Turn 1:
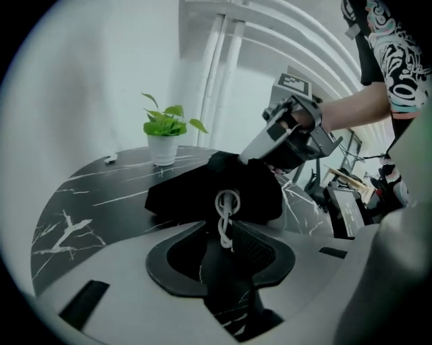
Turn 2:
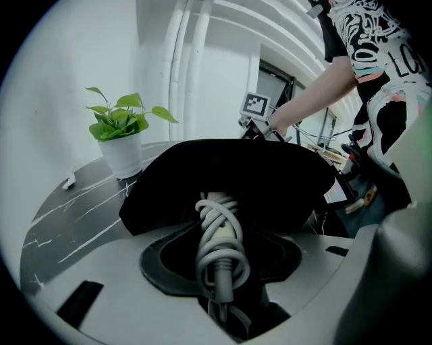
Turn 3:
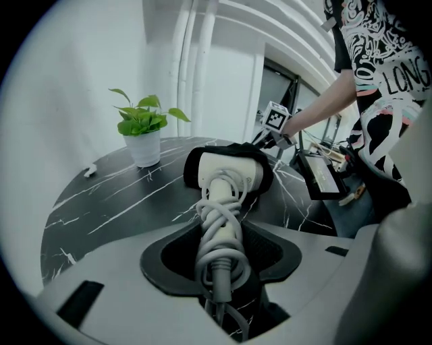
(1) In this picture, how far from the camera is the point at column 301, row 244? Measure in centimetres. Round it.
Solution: 5 cm.
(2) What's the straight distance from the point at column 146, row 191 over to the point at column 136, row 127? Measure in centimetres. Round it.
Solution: 15 cm.
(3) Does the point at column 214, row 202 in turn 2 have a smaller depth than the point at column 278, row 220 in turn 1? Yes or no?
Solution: Yes.
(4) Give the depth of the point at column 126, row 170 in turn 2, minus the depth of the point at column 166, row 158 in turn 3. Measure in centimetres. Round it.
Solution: -14 cm.
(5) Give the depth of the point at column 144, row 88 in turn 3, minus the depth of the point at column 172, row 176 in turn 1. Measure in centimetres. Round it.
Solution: 28 cm.
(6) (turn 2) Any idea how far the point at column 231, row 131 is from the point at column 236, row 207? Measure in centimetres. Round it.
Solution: 103 cm.
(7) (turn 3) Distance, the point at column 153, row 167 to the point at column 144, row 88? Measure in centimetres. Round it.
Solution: 79 cm.
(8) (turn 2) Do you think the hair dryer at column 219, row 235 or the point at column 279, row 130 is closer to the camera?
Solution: The hair dryer at column 219, row 235.
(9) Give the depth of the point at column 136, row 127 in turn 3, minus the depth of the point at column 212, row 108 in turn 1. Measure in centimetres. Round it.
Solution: -54 cm.
